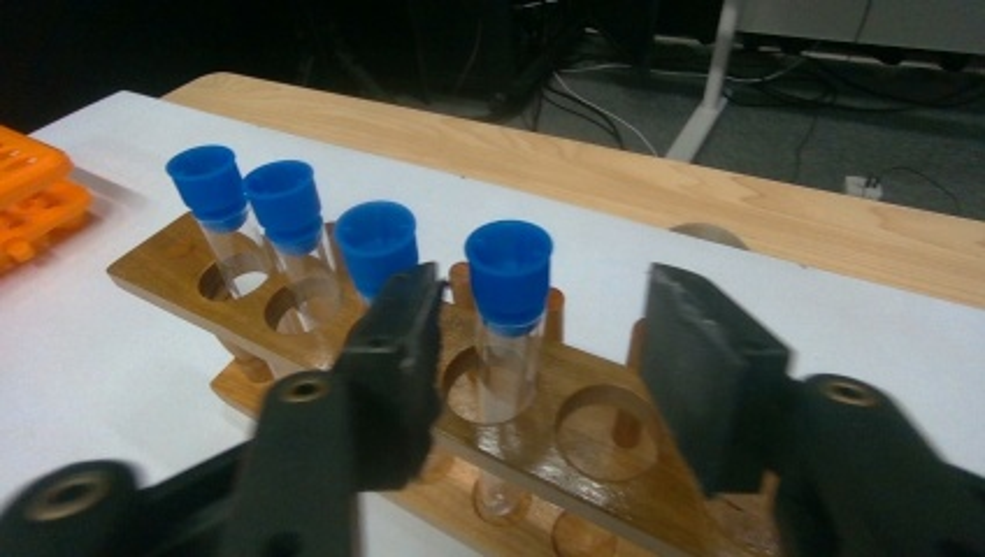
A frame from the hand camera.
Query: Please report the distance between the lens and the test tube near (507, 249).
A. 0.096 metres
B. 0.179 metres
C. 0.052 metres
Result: A. 0.096 metres
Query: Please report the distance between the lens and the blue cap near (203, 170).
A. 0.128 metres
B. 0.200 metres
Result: A. 0.128 metres
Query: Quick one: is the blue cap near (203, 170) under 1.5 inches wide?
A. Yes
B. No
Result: A. Yes
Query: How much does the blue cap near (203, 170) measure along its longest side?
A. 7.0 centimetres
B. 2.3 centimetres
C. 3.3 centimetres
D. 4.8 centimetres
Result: B. 2.3 centimetres
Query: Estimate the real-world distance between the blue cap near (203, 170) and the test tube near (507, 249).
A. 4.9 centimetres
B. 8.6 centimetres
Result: B. 8.6 centimetres
